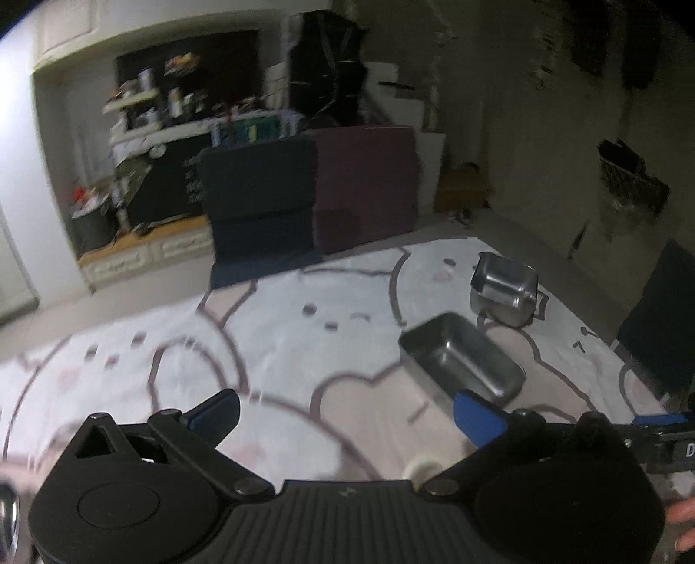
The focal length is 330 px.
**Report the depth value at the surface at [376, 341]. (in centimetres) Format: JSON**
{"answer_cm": 41.9}

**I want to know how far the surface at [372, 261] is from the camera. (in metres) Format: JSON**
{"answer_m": 0.552}

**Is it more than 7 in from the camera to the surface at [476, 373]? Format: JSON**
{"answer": true}

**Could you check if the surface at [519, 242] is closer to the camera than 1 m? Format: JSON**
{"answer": false}

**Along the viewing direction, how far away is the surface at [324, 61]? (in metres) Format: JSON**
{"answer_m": 1.371}

